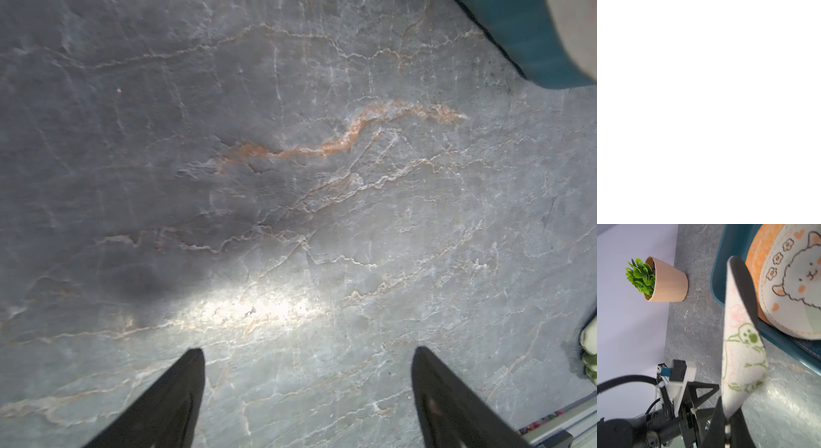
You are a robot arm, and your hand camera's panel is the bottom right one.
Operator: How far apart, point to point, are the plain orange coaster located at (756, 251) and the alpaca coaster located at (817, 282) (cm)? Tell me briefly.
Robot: Around 13.5 cm, point to point.
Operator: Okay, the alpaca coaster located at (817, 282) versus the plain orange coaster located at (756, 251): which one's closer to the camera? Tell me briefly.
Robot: The alpaca coaster, by the look of it.
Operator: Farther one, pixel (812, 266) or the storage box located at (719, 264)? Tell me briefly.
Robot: It's the storage box located at (719, 264).
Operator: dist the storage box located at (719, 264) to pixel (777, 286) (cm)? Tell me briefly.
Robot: They're about 13.6 cm apart.
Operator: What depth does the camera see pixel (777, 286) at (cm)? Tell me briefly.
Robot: Around 20.3 cm.
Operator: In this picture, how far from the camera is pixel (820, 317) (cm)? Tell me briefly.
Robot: Depth: 15.6 cm.
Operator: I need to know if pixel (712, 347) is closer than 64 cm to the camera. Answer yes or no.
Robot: Yes.
